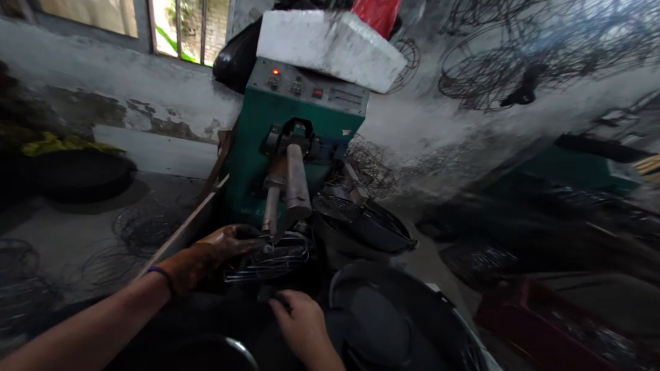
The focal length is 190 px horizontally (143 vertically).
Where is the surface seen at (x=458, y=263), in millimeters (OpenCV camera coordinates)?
(940, 790, 1745)

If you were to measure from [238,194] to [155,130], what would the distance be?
0.96m

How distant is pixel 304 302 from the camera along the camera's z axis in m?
0.31

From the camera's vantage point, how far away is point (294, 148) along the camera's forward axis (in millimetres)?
481

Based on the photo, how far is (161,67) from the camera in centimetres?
76.4

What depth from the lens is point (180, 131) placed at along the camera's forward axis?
1.06 metres

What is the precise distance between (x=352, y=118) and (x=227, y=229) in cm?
51.7

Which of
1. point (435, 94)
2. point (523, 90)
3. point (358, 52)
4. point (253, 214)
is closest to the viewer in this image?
point (358, 52)

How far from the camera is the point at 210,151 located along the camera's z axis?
1.18m

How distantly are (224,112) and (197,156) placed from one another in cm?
44.7

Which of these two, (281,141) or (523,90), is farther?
(523,90)

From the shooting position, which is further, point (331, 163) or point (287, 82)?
point (331, 163)

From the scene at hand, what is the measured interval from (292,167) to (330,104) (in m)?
0.31

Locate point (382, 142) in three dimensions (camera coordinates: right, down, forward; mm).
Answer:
(375, -428, 1538)

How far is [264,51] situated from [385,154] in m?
1.26

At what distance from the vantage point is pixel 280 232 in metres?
0.35

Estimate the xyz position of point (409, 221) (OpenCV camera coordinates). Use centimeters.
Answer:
(76.0, 48.6, 216.8)

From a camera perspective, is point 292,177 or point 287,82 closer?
point 292,177

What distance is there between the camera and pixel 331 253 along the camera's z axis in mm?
790

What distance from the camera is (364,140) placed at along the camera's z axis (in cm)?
144.9

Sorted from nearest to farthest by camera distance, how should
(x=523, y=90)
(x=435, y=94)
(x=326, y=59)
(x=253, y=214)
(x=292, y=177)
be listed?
(x=292, y=177)
(x=326, y=59)
(x=253, y=214)
(x=523, y=90)
(x=435, y=94)

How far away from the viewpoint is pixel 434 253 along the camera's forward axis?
1.88m

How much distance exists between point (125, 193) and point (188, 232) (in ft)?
2.26
